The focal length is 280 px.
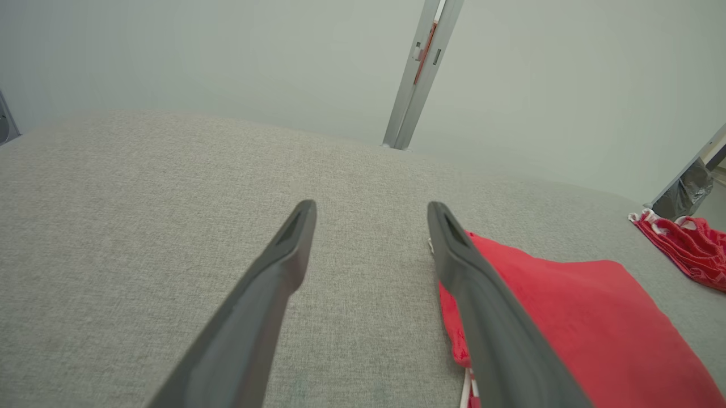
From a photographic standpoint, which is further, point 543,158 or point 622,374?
point 543,158

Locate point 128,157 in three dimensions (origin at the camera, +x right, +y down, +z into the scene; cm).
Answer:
(-24.4, -3.7, 27.5)

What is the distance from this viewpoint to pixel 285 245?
0.259 feet

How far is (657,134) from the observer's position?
79.6cm

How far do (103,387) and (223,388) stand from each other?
0.15 metres

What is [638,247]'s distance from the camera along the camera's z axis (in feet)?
1.23

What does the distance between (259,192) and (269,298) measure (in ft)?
0.73

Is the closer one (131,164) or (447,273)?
(447,273)

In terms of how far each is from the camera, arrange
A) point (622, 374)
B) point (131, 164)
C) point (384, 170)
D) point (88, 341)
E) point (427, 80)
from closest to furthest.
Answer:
point (88, 341), point (622, 374), point (131, 164), point (384, 170), point (427, 80)

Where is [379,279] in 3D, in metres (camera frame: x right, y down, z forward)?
(0.012, 0.070, 0.223)

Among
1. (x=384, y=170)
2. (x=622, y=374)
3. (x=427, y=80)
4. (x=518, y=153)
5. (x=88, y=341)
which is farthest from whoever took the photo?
(x=518, y=153)

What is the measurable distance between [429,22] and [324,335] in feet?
2.14

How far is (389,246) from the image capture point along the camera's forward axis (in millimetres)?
255

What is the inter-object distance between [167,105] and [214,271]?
25.76 inches

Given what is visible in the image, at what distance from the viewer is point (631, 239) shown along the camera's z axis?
392mm

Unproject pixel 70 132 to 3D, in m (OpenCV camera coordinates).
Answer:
(-0.338, -0.070, 0.297)

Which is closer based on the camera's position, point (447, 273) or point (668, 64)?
point (447, 273)

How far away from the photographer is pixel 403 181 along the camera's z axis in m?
0.36

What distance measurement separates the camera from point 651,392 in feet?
0.56

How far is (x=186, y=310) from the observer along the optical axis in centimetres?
17.2

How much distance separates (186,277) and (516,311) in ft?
0.67

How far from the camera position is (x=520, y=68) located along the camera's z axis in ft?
2.19

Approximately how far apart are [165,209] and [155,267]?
0.200ft
